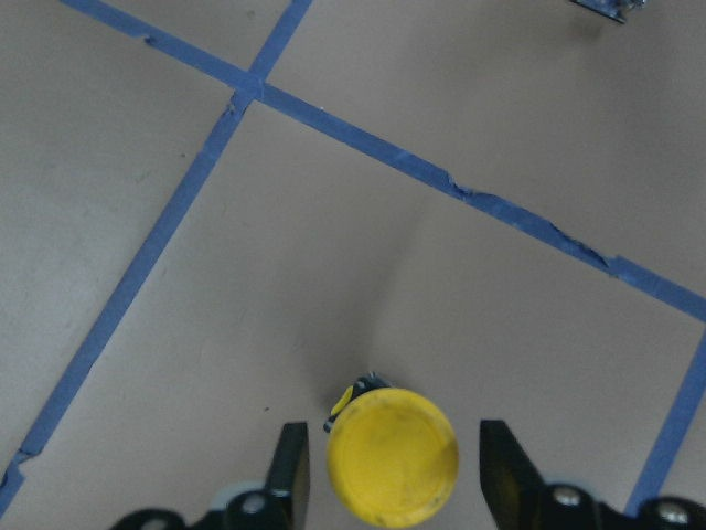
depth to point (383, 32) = 0.249 m.
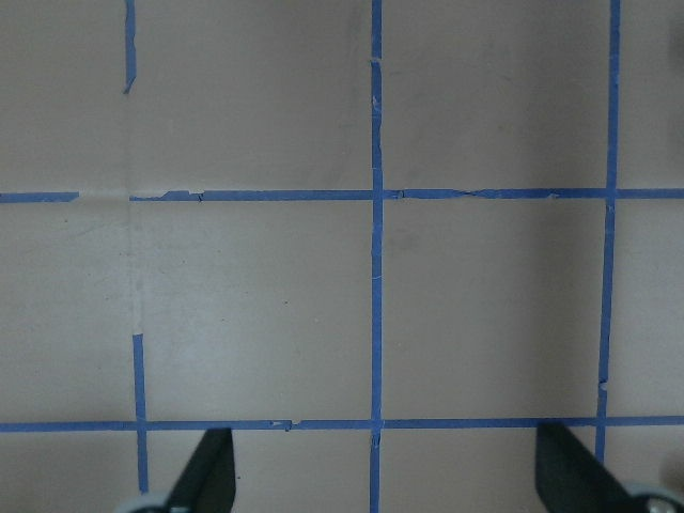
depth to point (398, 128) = 0.499 m.
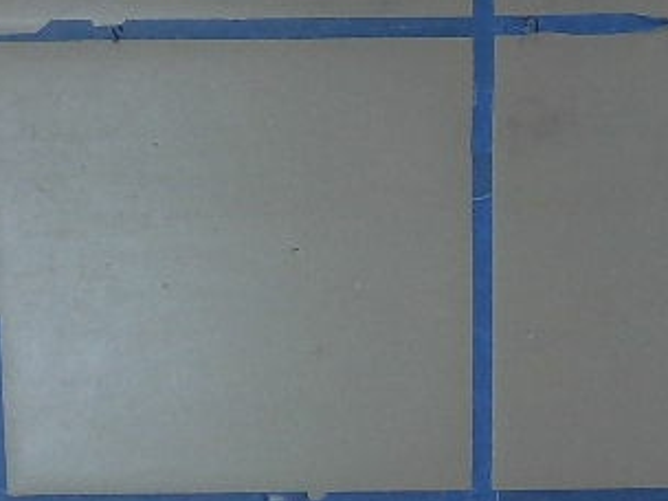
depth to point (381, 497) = 0.534 m.
